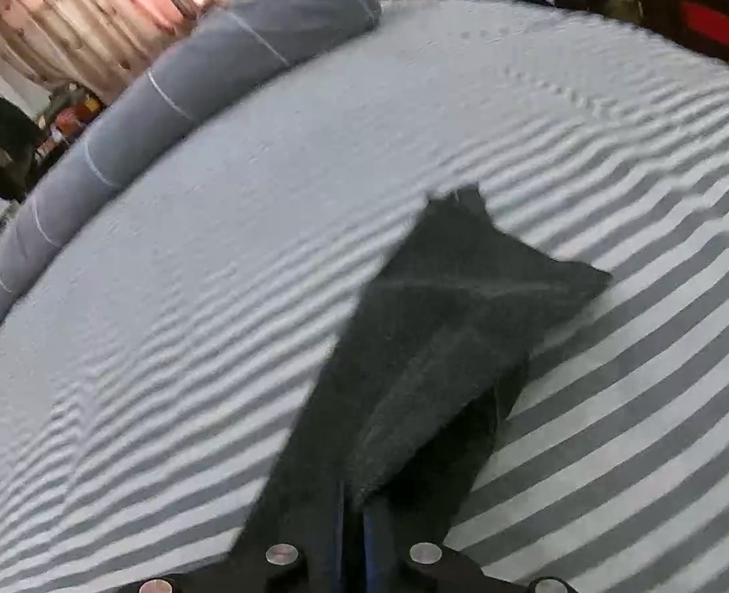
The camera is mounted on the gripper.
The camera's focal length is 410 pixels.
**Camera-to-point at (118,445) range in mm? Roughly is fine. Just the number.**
216

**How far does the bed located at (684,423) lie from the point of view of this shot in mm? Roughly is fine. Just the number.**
104

